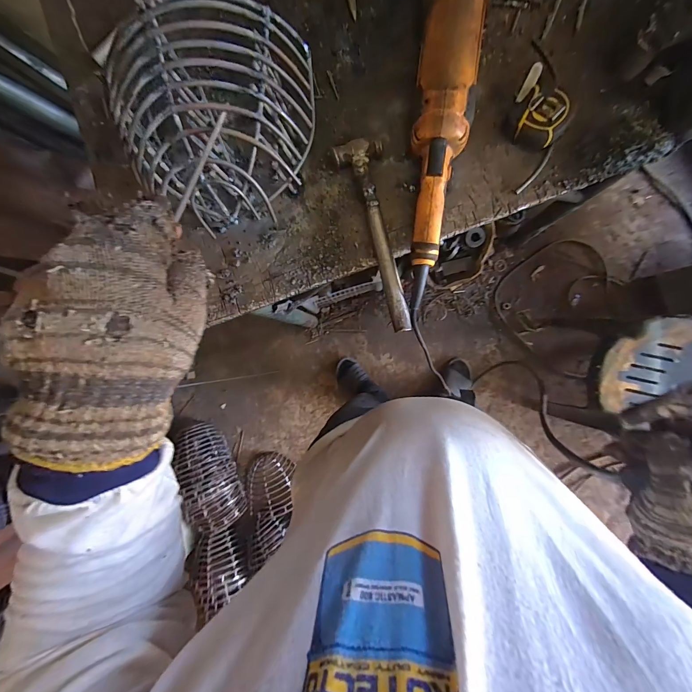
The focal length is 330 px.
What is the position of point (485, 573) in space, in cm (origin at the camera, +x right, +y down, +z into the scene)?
(7.7, 12.6, 19.8)

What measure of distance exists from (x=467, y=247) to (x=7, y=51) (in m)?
1.360

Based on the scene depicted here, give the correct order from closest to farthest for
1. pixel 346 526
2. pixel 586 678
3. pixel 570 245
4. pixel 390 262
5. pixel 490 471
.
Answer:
pixel 586 678 < pixel 346 526 < pixel 490 471 < pixel 390 262 < pixel 570 245

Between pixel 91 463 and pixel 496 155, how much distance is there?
478 millimetres

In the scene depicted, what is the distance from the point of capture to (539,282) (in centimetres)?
121.9

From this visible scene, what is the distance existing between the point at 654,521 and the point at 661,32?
456 millimetres

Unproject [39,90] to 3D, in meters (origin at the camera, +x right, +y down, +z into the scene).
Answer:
(-0.885, -0.740, 0.875)

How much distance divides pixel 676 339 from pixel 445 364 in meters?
0.615

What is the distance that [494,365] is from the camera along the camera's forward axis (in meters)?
1.239

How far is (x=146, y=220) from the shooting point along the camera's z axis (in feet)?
0.626

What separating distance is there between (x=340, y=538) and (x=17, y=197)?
42.27 inches

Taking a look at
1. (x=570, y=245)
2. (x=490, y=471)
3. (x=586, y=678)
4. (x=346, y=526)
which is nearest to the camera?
(x=586, y=678)

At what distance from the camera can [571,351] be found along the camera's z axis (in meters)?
1.208

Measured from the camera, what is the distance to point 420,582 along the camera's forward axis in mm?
189

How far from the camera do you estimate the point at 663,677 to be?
0.164m

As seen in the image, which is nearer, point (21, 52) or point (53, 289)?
point (53, 289)

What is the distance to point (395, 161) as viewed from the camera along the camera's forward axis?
0.406 metres

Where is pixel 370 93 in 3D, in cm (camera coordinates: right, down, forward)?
(3.0, -32.7, 41.2)

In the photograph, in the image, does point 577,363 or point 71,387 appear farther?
point 577,363

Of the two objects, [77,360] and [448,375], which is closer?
[77,360]

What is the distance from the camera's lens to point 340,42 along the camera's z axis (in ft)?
1.351

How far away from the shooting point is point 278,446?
1.361 meters

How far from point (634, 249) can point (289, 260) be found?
1.325m
